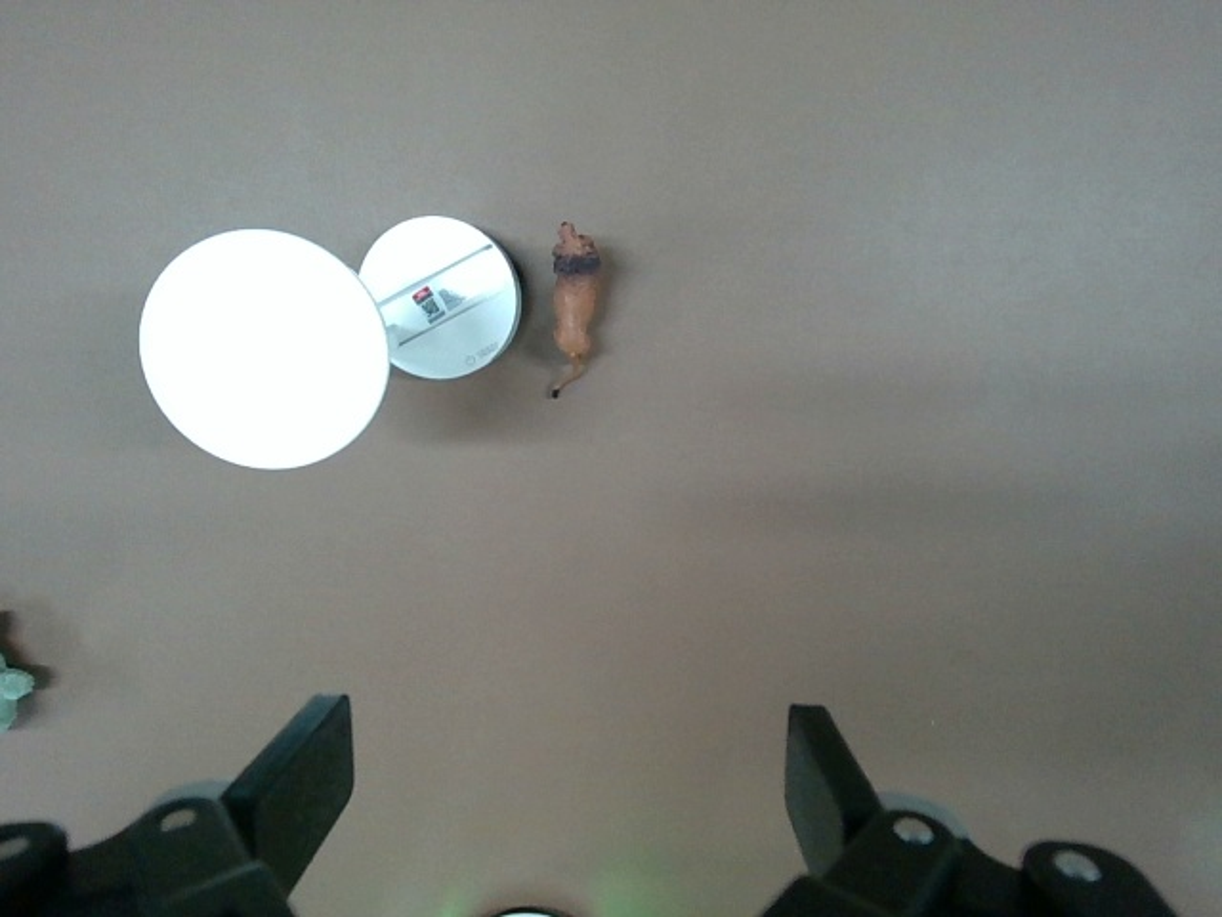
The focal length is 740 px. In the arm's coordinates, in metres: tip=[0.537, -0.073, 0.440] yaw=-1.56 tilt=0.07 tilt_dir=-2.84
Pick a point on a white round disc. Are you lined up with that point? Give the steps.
White round disc: at (264, 354)
Going straight down, the gripper lands at: (593, 458)
Gap right in the picture ≈ -0.159 m
Gap up in the picture ≈ 0.089 m
Picture right, in the arm's axes = (cos(yaw), sin(yaw)) = (cos(-1.56), sin(-1.56)) = (0.011, -1.000)
Picture up, in the arm's axes = (-sin(yaw), cos(yaw)) = (1.000, 0.011)
Move = gap right × picture right + gap up × picture up = -0.159 × (0.011, -1.000) + 0.089 × (1.000, 0.011) = (0.087, 0.160) m
Target = tip + move = (0.537, -0.073) + (0.087, 0.160) = (0.624, 0.087) m
Distance to move = √(0.087² + 0.160²) = 0.182 m
Lined up (within 0.02 m)? 0.182 ≥ 0.02, so no
